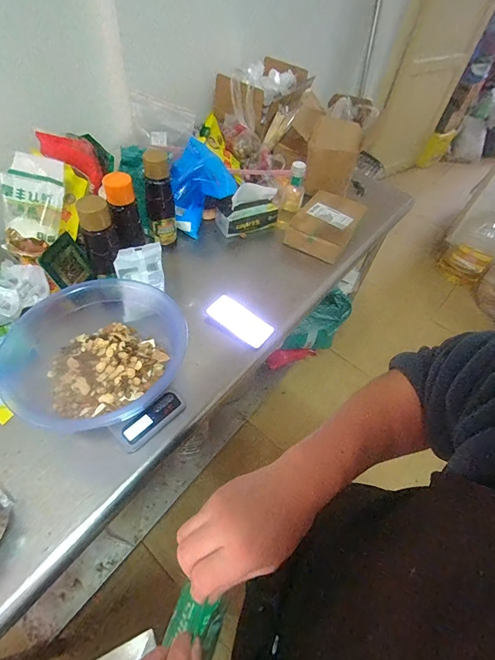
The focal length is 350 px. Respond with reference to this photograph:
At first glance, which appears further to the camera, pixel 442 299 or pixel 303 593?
pixel 442 299

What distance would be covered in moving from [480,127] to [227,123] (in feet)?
4.344

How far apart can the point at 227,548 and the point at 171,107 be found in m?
0.989

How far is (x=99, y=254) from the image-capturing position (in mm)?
768

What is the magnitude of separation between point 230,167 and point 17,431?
881 mm

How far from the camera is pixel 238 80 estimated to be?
100.8 cm

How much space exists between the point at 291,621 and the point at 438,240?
5.494ft

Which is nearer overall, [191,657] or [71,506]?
[191,657]

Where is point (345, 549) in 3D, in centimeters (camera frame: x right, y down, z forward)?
(10.4, 23.3, 37.8)

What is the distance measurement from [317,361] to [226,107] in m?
1.009

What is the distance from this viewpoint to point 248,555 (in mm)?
271

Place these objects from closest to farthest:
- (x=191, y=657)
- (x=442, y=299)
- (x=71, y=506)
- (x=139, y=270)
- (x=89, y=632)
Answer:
(x=191, y=657), (x=71, y=506), (x=139, y=270), (x=89, y=632), (x=442, y=299)

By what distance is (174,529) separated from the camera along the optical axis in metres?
1.166

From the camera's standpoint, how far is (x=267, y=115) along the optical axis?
41.85 inches

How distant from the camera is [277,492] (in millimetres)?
303

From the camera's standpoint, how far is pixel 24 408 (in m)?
0.517

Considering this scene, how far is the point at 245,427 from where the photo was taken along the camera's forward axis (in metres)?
1.386

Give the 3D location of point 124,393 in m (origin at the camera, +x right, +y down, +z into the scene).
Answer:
(-0.224, 0.114, 0.624)

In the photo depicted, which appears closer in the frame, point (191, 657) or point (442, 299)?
point (191, 657)

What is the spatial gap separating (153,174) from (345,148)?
553 mm

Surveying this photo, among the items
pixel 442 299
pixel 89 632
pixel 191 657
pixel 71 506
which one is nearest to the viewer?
pixel 191 657

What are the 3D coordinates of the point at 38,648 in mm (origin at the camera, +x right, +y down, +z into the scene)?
(-501, 761, 839)

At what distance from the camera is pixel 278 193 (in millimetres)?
1041
